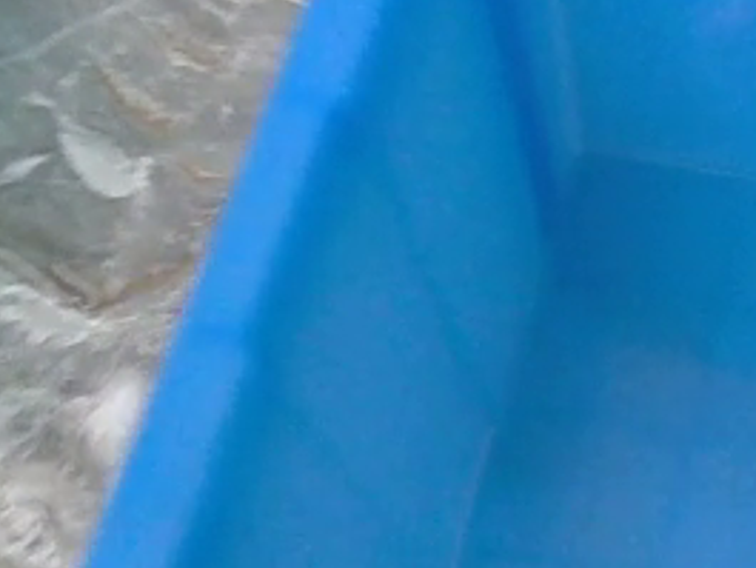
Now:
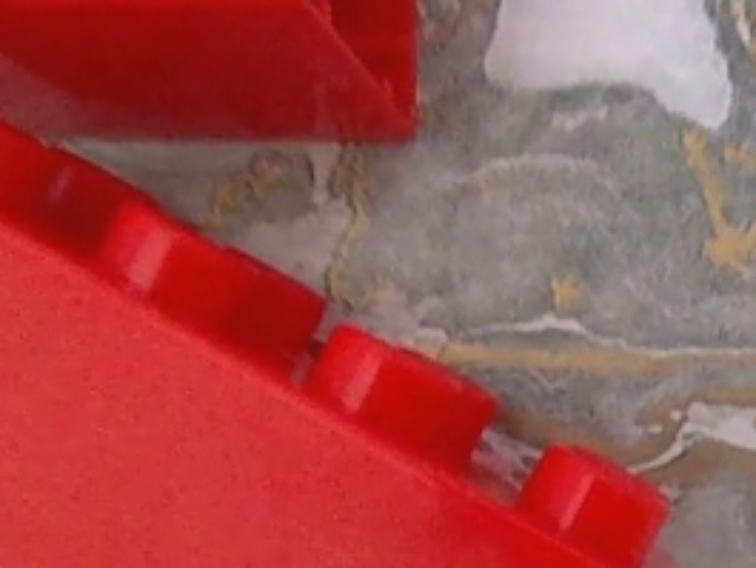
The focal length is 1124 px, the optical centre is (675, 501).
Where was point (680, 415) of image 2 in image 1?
out of view
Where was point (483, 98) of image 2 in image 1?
out of view
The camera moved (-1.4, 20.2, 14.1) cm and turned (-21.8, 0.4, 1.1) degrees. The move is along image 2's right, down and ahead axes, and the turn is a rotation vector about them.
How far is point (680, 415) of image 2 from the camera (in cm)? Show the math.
In image 1: out of view, so can't triangulate
Depth by eye ~ 9.8 cm
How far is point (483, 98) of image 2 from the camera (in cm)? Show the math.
In image 1: out of view, so can't triangulate
Depth by eye ~ 9.7 cm
